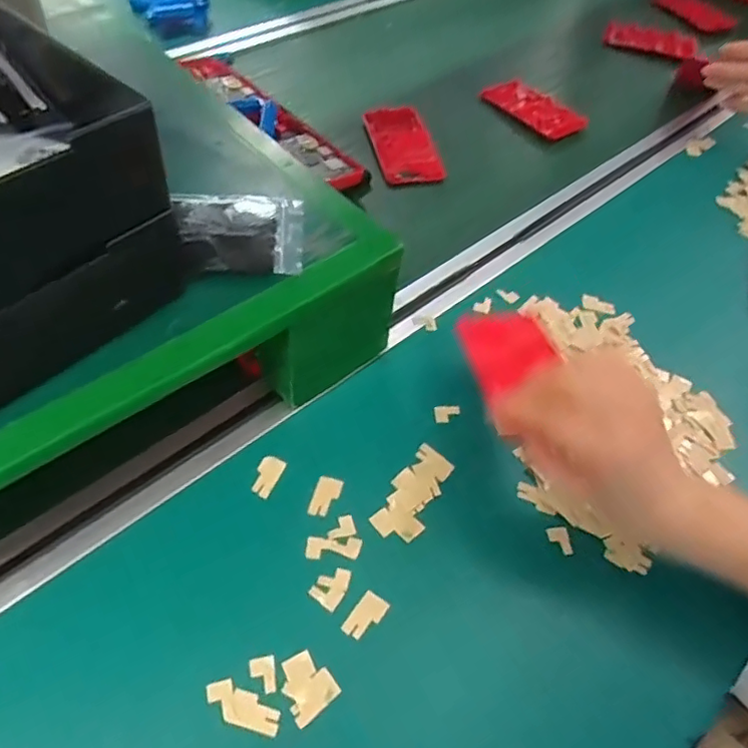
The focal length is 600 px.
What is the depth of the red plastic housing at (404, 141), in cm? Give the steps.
Edges: (389, 107), (418, 184)
Real size ~ 8.7 cm
Size in pixels = sqrt((418 - 389)**2 + (184 - 107)**2) = 82 px
Distance = focal length * real size / size in pixels = 600 * 8.7 / 82 = 63.7 cm
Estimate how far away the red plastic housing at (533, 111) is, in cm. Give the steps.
Edges: (491, 85), (573, 134)
Real size ~ 11.4 cm
Size in pixels = sqrt((573 - 491)**2 + (134 - 85)**2) = 96 px
Distance = focal length * real size / size in pixels = 600 * 11.4 / 96 = 71.2 cm
